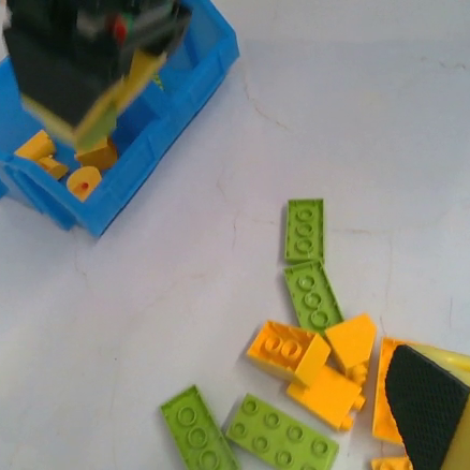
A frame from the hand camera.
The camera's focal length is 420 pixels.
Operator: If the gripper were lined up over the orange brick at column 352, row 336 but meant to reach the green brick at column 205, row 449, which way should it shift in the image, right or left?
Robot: left
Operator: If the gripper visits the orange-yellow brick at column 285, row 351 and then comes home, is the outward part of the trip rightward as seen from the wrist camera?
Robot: yes
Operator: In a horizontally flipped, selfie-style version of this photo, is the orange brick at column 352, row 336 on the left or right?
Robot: left
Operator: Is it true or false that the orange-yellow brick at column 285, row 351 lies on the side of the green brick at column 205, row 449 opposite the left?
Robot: true
